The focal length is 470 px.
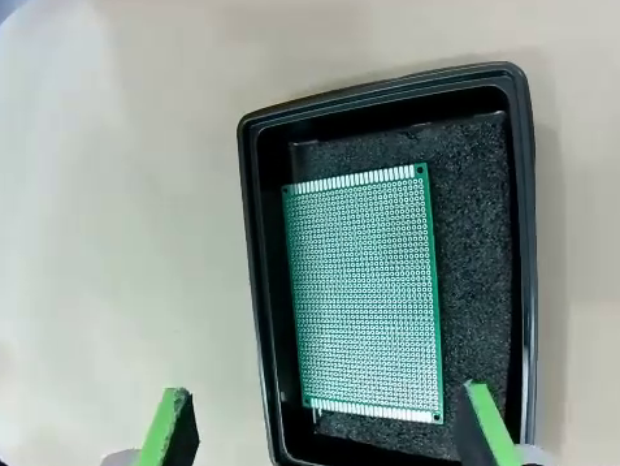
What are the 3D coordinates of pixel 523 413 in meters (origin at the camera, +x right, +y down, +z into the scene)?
(0.090, 0.075, 0.173)

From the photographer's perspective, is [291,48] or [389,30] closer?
[389,30]

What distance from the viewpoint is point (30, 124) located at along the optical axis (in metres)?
0.409

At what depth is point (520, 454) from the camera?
0.279 feet

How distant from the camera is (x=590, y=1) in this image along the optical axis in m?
0.173

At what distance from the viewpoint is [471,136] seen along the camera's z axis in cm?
19.4

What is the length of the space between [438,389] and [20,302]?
447 mm

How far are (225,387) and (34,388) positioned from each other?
1.001 feet

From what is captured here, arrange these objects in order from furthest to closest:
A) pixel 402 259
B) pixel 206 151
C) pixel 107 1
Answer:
pixel 107 1 → pixel 206 151 → pixel 402 259

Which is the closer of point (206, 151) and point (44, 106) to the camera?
point (206, 151)

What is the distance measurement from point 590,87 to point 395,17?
103mm

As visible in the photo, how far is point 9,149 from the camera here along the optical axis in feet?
1.429

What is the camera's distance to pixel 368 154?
0.222 meters

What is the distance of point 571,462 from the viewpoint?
0.186 meters

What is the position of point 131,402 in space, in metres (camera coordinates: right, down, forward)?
(-0.148, 0.138, 0.349)

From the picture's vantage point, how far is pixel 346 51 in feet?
0.780

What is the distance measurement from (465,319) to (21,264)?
0.443m

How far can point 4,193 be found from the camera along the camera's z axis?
44.6cm

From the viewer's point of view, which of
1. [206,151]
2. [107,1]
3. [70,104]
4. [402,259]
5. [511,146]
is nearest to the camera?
[511,146]

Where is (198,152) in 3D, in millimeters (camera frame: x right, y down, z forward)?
(-72, -52, 293)

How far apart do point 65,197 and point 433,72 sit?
0.331 metres

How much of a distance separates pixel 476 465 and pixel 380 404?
0.129 meters
